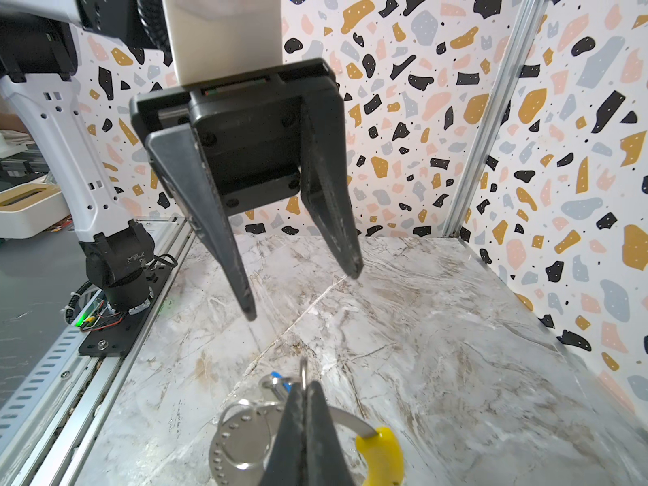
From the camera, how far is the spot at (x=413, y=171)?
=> around 75.8 centimetres
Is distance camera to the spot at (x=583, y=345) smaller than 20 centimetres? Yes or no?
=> no
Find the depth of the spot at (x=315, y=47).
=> around 59.8 centimetres
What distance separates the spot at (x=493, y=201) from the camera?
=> around 70.9 centimetres
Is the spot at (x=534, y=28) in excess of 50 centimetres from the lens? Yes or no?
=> yes
